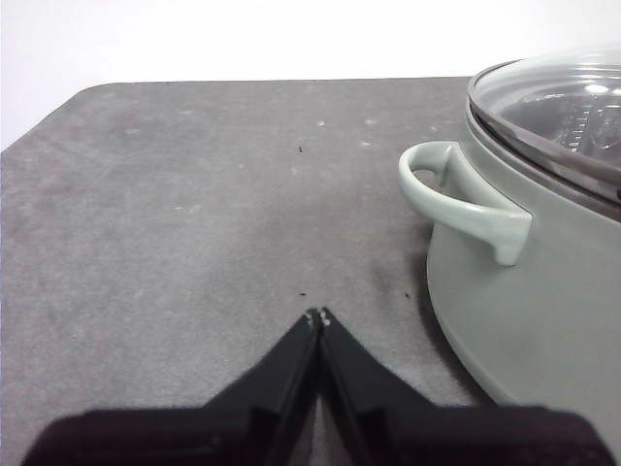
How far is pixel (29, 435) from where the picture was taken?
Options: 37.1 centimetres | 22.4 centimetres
22.4 centimetres
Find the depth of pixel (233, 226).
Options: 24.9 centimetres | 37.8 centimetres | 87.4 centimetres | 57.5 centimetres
37.8 centimetres
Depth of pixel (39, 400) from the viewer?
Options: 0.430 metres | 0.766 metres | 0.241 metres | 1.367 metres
0.241 metres
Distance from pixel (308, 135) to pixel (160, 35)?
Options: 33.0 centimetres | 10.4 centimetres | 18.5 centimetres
33.0 centimetres
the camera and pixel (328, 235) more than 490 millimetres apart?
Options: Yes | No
No
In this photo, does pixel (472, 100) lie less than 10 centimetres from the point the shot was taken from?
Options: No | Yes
No
